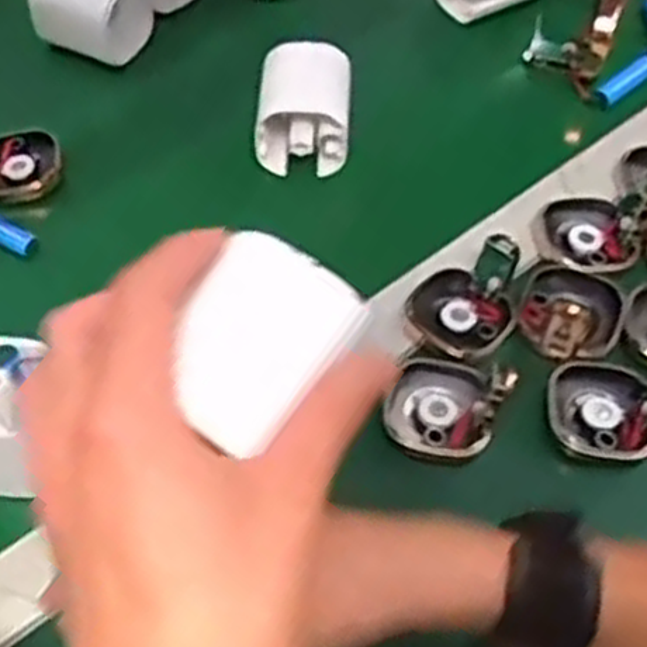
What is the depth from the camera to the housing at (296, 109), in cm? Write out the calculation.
Edges: (318, 41), (318, 177)
Actual size parallel to the image plane ≈ 8.4 cm
Size in pixels = 177 − 41 = 136 px
Focal length ≈ 1020 px
Distance = focal length × actual size ÷ size in pixels = 1020 × 8.4 ÷ 136 = 63.0 cm
